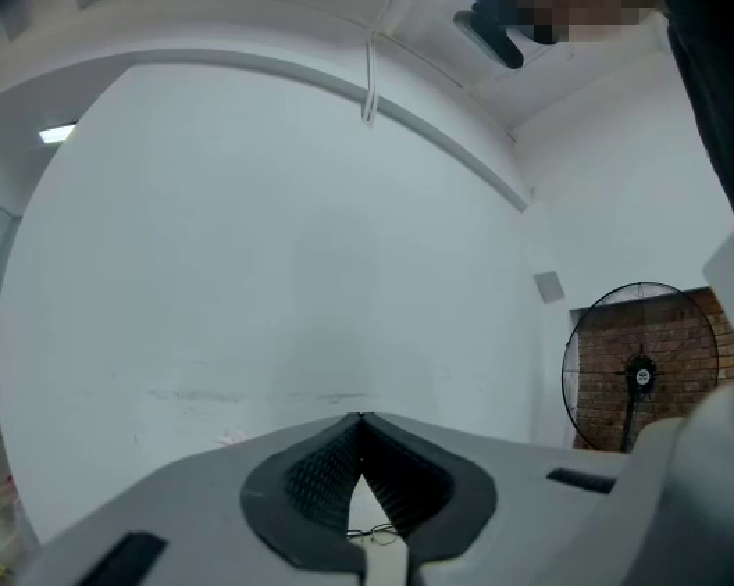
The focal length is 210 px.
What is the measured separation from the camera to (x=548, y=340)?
1107 millimetres

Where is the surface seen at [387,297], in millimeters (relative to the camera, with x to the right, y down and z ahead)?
(56, 13, 578)

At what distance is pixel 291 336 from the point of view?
1.437 feet

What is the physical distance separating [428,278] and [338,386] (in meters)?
0.43

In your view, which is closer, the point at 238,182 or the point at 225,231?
the point at 225,231

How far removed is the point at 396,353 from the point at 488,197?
1.04 m

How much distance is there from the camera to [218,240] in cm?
40.4

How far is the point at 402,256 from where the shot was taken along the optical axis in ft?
2.09

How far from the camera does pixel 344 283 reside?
0.53 m

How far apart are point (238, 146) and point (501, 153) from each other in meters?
1.65

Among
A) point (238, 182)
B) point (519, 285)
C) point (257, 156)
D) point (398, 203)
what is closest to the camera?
point (238, 182)

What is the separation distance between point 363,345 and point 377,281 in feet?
0.58

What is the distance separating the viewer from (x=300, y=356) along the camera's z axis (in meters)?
0.44

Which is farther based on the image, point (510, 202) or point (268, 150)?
point (510, 202)

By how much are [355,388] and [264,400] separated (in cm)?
21.4

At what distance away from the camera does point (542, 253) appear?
1.14m

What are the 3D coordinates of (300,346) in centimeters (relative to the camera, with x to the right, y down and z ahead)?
(-14.8, 11.9, 44.4)

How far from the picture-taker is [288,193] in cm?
50.6

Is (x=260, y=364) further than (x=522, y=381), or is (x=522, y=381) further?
(x=522, y=381)

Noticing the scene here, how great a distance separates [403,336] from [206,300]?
0.50 metres

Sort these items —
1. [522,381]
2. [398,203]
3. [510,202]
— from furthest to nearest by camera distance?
[510,202]
[522,381]
[398,203]

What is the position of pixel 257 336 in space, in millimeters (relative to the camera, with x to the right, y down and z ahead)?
(-232, 91, 405)

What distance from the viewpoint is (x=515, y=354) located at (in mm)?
875
